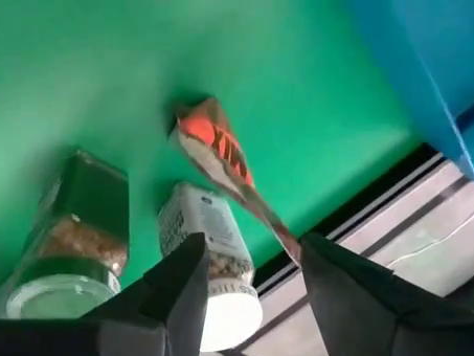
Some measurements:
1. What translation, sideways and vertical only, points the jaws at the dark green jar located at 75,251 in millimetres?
left 76 / down 21
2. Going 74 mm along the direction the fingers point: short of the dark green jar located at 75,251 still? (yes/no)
no
